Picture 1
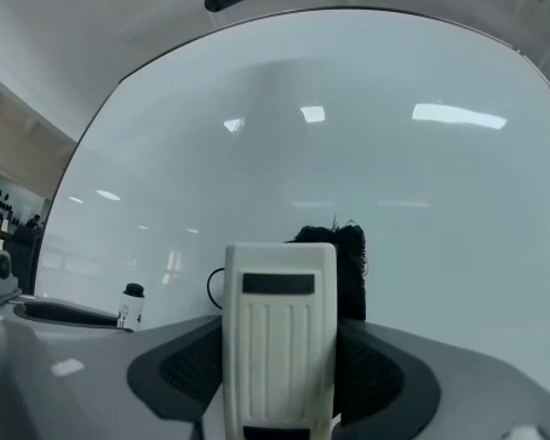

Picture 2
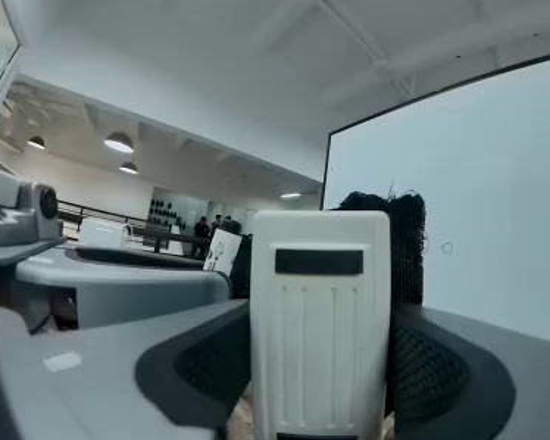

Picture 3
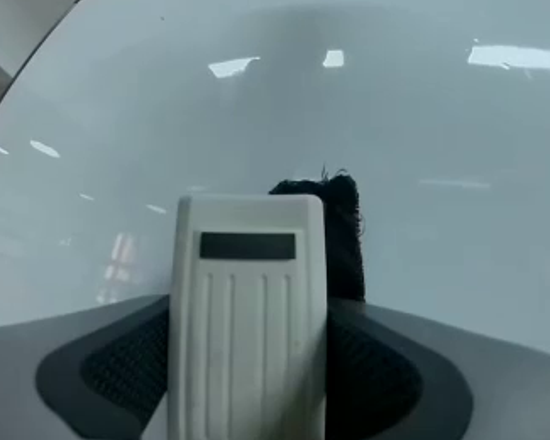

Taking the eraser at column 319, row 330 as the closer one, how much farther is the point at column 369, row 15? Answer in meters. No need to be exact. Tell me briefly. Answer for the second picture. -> The point at column 369, row 15 sits 1.72 m further back.
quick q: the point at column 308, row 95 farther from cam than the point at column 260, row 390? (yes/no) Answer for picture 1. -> yes
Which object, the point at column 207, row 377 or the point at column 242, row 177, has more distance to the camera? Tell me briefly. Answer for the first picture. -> Probably the point at column 242, row 177.
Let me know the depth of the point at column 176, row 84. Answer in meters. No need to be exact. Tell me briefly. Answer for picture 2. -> Approximately 2.89 m.
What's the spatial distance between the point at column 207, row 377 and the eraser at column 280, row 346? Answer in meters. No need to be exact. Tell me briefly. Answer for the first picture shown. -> About 0.03 m.
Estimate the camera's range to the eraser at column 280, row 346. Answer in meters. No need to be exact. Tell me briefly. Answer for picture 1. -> I'd say 0.07 m.
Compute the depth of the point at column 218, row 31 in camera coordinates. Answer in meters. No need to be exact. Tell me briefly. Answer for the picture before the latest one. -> Approximately 2.39 m.
